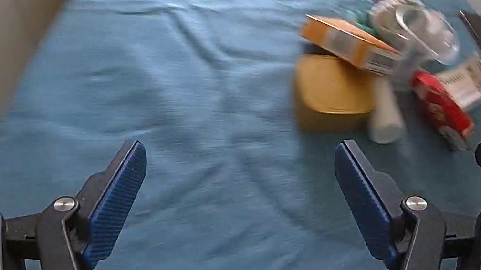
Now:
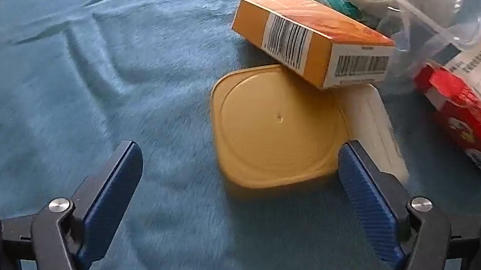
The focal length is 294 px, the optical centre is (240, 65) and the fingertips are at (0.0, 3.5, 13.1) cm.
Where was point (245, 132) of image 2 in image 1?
[318, 86]
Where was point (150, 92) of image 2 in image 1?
[246, 63]
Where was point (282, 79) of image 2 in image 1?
[336, 63]
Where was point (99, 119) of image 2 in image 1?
[209, 75]
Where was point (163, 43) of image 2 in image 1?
[252, 35]
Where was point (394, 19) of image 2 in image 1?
[401, 43]
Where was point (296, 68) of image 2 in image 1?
[346, 57]
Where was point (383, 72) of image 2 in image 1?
[393, 69]
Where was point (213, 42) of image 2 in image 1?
[286, 41]
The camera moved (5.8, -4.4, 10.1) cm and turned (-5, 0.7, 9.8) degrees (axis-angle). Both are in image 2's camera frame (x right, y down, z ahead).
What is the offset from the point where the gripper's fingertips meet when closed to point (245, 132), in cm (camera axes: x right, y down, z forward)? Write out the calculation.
In image 1: (318, 86)
Lens distortion: small
With the camera's turn undone = (318, 86) rotated by (5, -0.7, -9.8) degrees = (314, 47)
Shift in y = 47 − 132 = -85 px
Pixels from centre = 47 − 65 = -18 px
Depth = (focal length × move down − pixels from centre × move ahead) / shift = (294 × (-4.4) − (-18) × 10.1) / (-85) = (-1293.6 − (-181.8)) / (-85) = -1111.8 / (-85) = 13.1 cm
Right of the camera = (x − centre x) × depth / focal length = (245 − 240) × 13.1 / 294 = 0.2 cm
Down from the camera = (y − centre y) × depth / focal length = (132 − 65) × 13.1 / 294 = 3.0 cm
From the fingertips = (right, down, depth) − fingertips = (0.2, 3.0, 13.1) − (0.0, 3.5, 13.1) = (0.2, -0.5, 0.0) cm
Between the fingers? yes
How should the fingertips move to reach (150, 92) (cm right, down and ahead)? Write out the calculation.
In image 1: (246, 63)
Lens distortion: small
With the camera's turn undone = (246, 63) rotated by (5, -0.7, -9.8) degrees = (240, 37)
Shift in x = 240 − 150 = 90 px
Pixels from centre = 240 − 240 = 0 px
Depth = (focal length × move right − pixels from centre × move ahead) / shift = (294 × 5.8 − 0 × 10.1) / 90 = (1705.2 − 0) / 90 = 1705.2 / 90 = 18.9 cm
Right of the camera ≈ -6.1 cm
Down from the camera ≈ 1.8 cm
From the fingertips = (right, down, depth) − fingertips = (-6.1, 1.8, 18.9) − (0.0, 3.5, 13.1) = (-6.1, -1.7, 5.8) cm
Between the fingers? no
